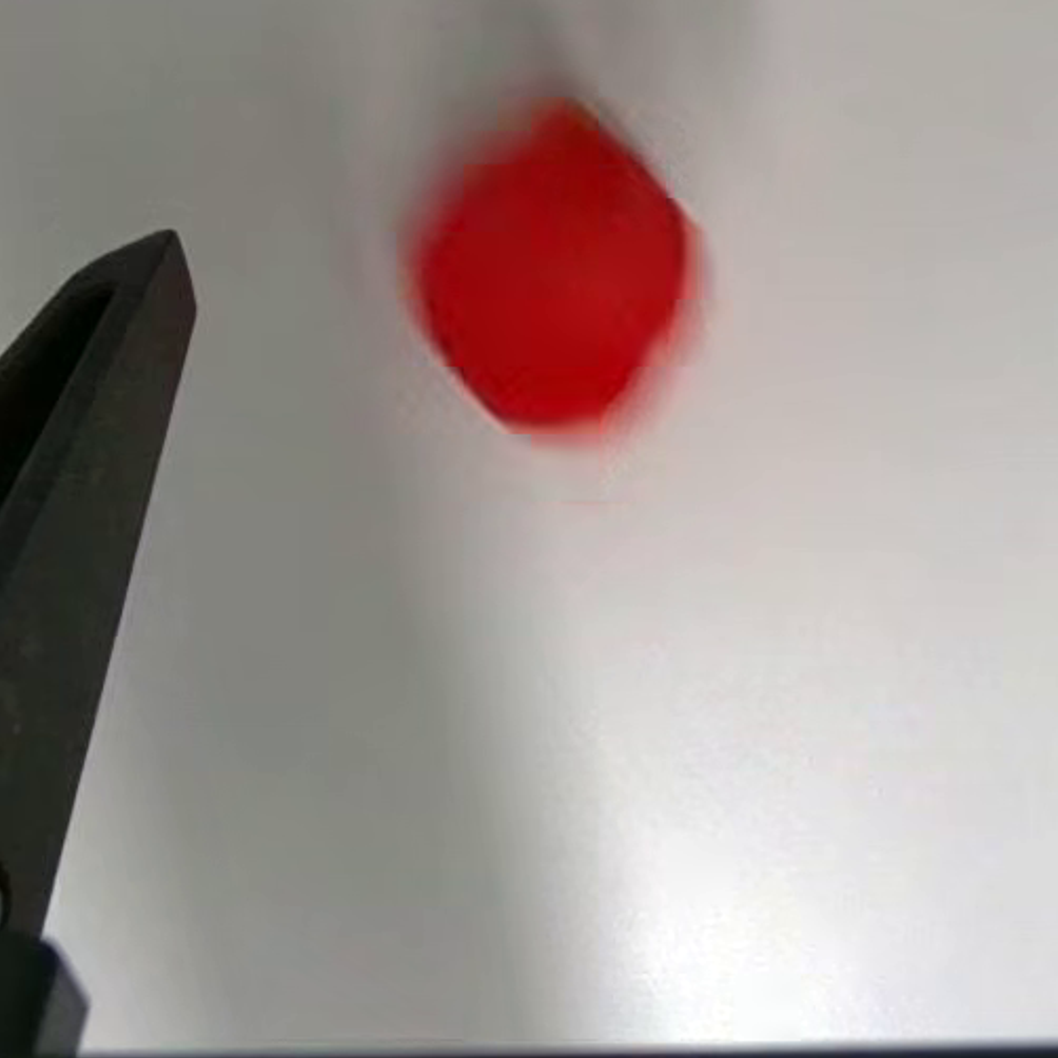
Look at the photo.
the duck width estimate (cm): 4.2
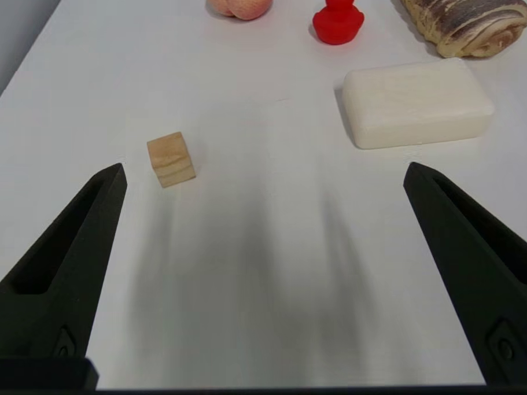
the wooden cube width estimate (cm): 2.6
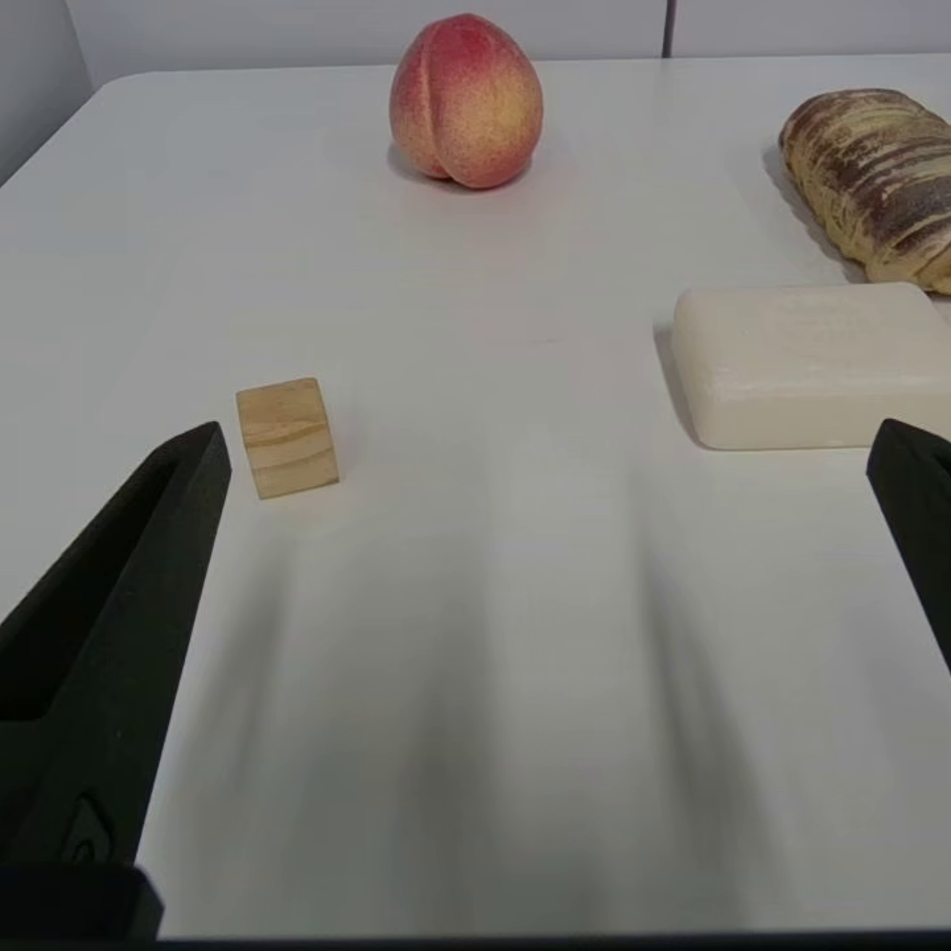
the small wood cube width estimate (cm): 2.5
